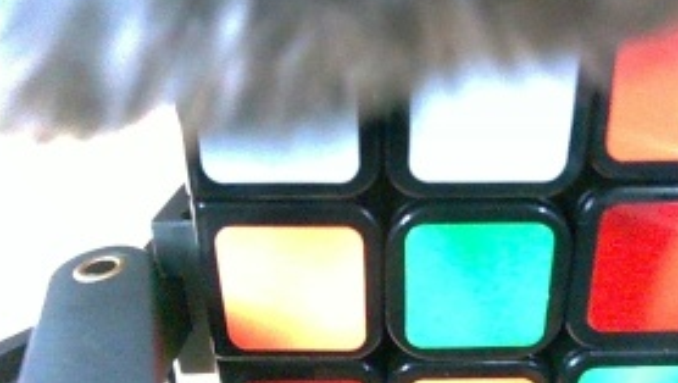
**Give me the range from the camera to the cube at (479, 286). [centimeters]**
6.6 centimeters.

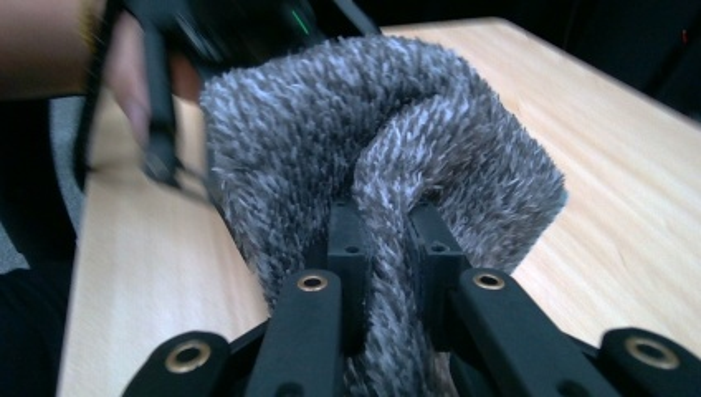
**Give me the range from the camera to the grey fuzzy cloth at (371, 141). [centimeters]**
9.1 centimeters.

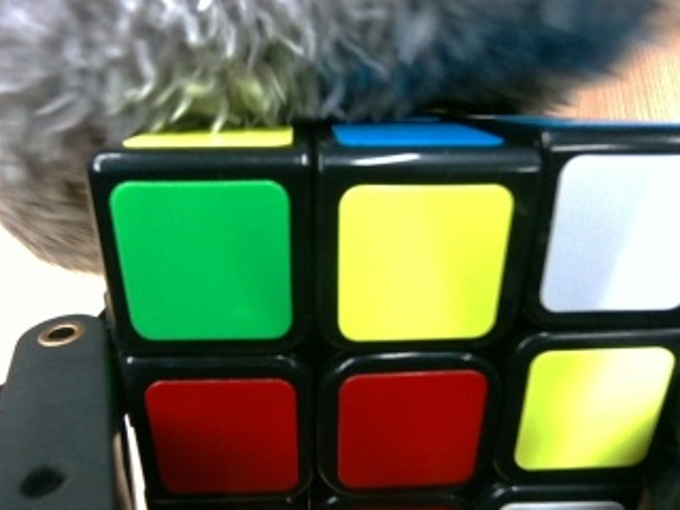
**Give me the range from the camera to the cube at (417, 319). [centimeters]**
6.4 centimeters.

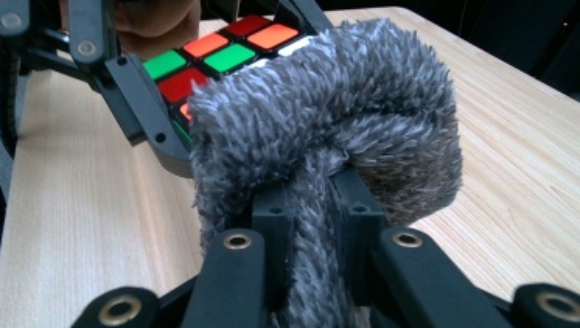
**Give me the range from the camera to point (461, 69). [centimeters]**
46.0 centimeters.

